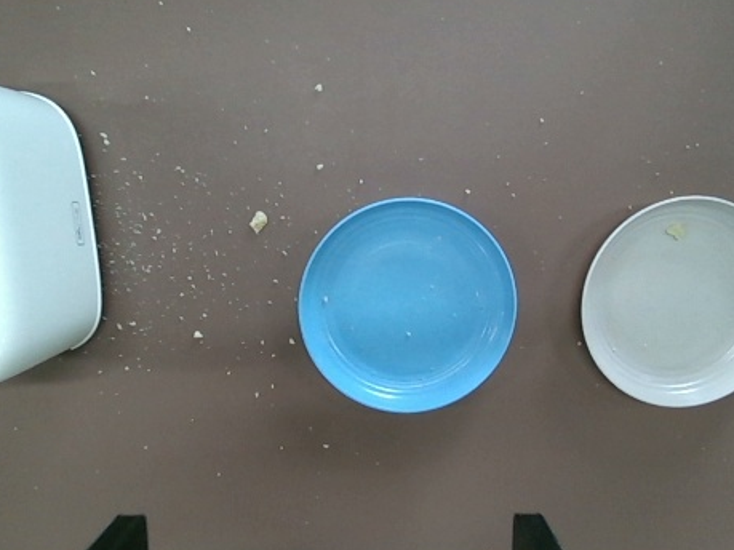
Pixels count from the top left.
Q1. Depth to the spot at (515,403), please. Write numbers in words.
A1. twenty-four inches

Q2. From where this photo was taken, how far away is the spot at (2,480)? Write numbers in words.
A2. twenty-four inches

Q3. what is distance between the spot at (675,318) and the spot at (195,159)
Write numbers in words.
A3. nineteen inches

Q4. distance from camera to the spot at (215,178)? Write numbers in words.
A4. twenty-two inches

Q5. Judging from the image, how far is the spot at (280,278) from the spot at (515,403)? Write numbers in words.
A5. ten inches

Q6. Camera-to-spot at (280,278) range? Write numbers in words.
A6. twenty-three inches

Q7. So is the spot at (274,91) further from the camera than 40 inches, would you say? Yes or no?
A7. no

